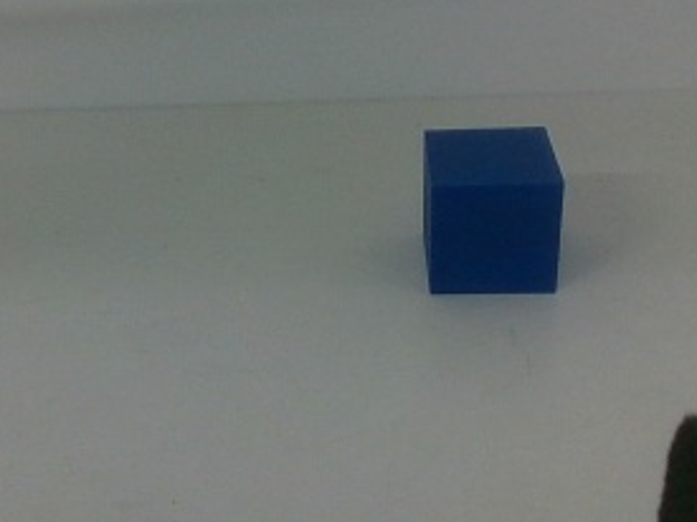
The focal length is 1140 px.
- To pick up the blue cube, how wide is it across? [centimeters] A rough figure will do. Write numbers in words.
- five centimetres
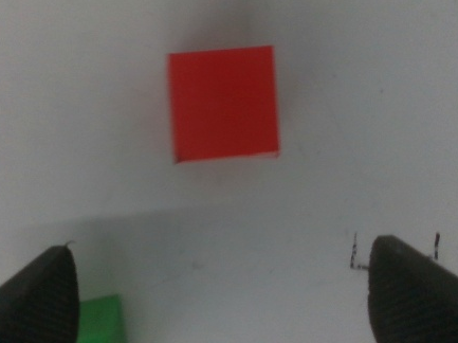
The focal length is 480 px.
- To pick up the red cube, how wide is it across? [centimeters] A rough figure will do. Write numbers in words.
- five centimetres
